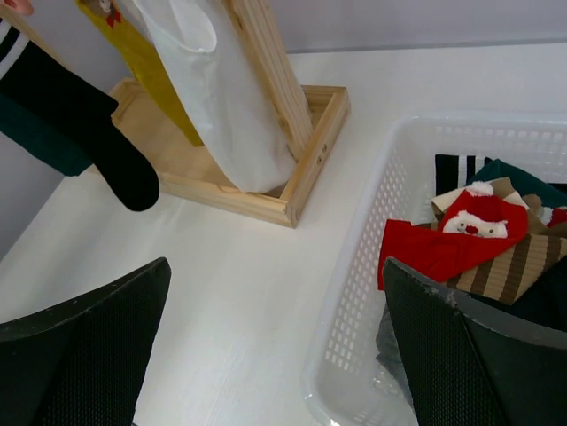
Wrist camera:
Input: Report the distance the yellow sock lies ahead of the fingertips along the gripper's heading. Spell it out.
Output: three hundred fifty-six millimetres
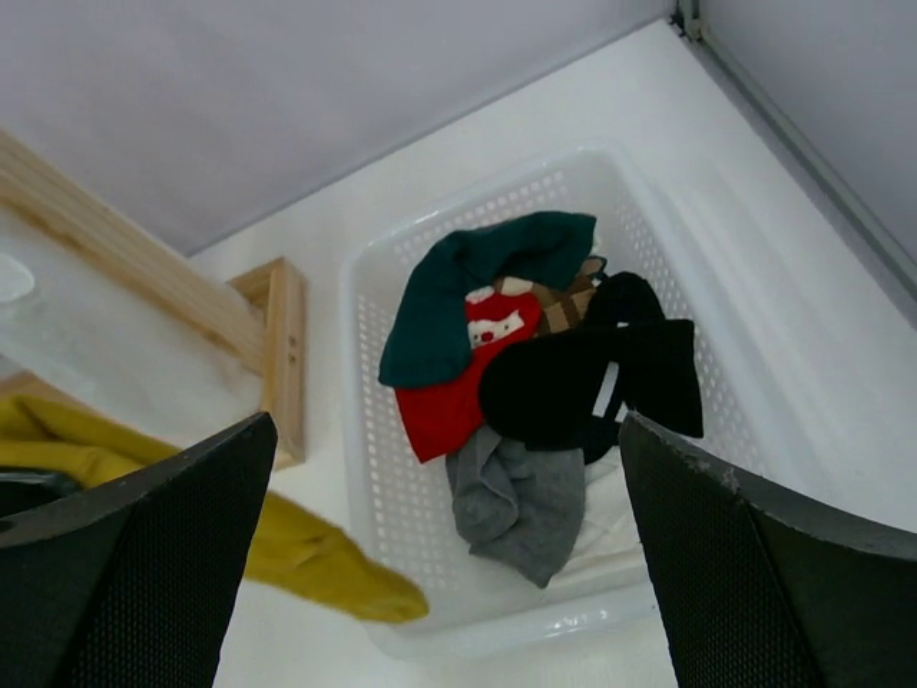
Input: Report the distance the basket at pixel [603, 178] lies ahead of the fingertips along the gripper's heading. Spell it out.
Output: three hundred twenty-one millimetres
